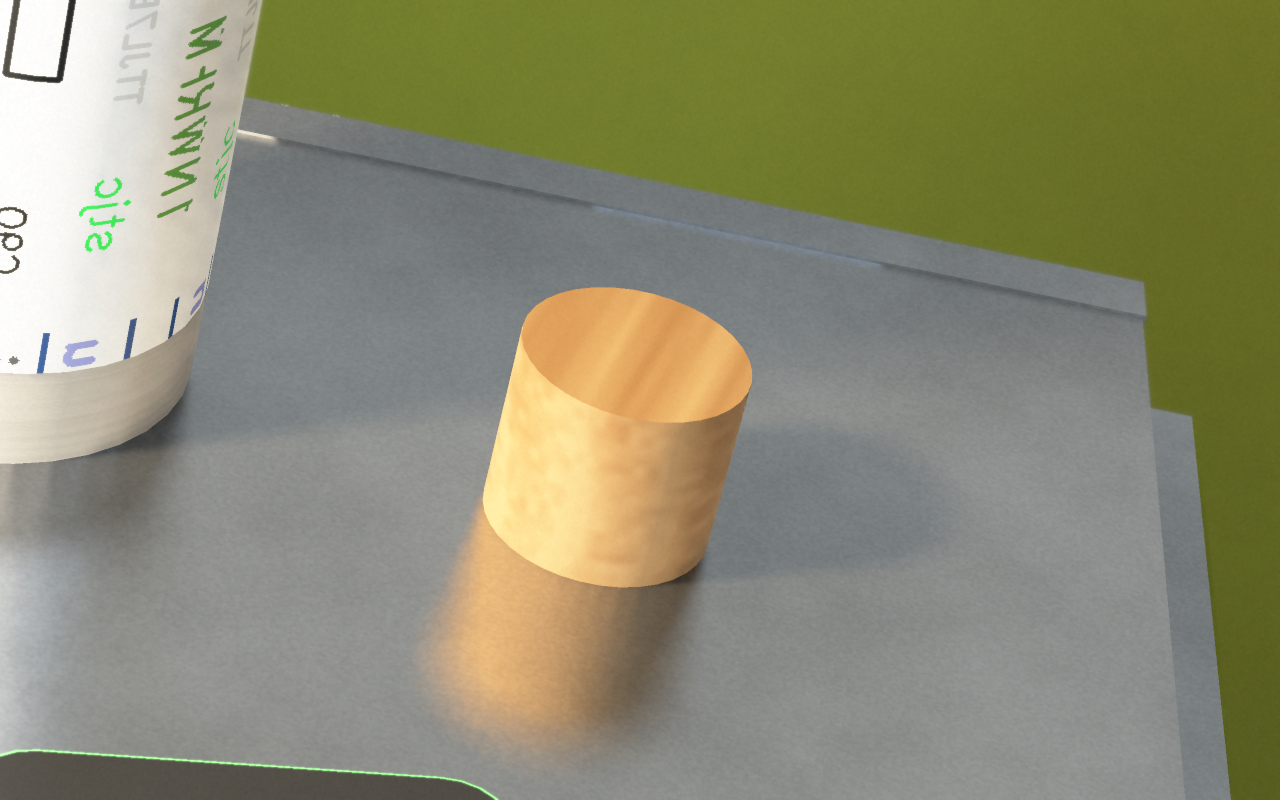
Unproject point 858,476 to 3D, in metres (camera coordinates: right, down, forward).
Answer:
(0.032, 0.011, 0.667)

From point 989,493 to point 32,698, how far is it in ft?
0.51

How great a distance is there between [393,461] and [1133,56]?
59.2cm

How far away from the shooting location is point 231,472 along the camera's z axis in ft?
2.08

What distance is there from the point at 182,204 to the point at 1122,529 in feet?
0.49

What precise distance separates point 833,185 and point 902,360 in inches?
22.51

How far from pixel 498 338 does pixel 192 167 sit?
77 millimetres

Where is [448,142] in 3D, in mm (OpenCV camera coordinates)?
(-30, -40, 719)

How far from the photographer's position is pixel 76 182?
0.60 meters

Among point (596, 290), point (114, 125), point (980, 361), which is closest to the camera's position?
point (114, 125)

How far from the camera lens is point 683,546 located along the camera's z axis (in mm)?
633

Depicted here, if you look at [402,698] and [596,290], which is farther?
[596,290]

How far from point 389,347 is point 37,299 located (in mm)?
73

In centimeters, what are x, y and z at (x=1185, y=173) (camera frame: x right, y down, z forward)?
(14.3, -6.0, 121.3)

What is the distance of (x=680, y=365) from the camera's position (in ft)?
2.06

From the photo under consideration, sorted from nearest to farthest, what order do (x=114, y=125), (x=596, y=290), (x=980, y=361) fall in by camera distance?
(x=114, y=125)
(x=596, y=290)
(x=980, y=361)

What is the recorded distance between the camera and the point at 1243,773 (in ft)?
4.22

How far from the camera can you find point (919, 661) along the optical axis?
0.63m

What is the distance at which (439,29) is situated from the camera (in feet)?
4.27

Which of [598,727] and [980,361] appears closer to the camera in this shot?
[598,727]

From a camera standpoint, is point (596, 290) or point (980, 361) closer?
point (596, 290)

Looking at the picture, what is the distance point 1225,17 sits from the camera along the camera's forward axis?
1.19 metres

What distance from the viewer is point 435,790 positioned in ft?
1.88
